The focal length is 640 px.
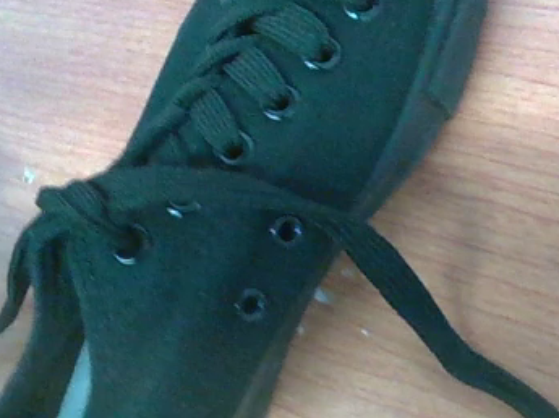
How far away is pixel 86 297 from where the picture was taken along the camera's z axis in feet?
0.471

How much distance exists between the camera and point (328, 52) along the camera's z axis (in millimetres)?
158

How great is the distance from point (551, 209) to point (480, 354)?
0.142 ft

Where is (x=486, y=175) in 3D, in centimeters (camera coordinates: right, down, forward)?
(5.9, -0.9, 18.0)

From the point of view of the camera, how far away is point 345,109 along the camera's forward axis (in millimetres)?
156

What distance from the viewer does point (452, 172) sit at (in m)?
0.184

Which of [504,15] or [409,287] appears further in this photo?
[504,15]

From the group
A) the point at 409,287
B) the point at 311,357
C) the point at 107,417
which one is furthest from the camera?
the point at 311,357

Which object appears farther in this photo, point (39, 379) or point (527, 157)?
point (527, 157)

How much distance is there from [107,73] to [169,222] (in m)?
0.123

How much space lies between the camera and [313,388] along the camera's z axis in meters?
0.182

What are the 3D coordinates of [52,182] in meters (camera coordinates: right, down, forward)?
(-0.087, -0.010, 0.246)

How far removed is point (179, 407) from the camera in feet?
0.472

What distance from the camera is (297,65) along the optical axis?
158 mm

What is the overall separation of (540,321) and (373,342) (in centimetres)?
4.5

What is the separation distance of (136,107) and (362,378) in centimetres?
13.0

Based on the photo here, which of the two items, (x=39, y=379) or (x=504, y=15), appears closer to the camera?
(x=39, y=379)

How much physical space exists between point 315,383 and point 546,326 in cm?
6.5

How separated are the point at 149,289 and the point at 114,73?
0.131 m

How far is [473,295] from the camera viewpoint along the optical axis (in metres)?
0.172

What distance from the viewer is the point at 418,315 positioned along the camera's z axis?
16.8 cm

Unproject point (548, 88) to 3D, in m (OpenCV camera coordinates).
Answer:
(0.076, -0.034, 0.180)

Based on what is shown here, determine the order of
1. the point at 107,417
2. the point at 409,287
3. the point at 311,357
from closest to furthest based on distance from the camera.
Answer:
the point at 107,417
the point at 409,287
the point at 311,357
